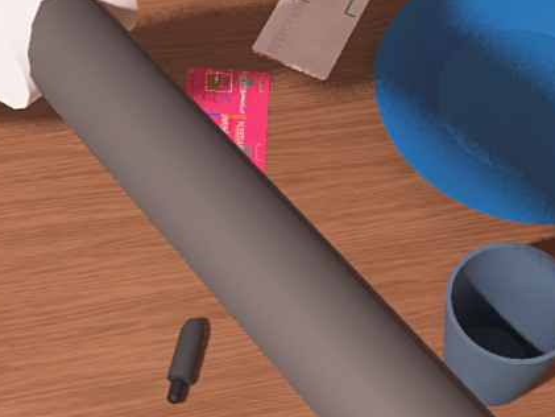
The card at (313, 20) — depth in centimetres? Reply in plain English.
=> The picture puts the card at (313, 20) at a depth of 116.1 centimeters.
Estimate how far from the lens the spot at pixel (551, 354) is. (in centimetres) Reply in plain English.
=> Along the camera's viewing axis, the spot at pixel (551, 354) is 95.4 centimeters out.
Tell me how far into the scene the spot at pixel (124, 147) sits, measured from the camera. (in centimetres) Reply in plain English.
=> The z-distance from the camera to the spot at pixel (124, 147) is 64.2 centimeters.
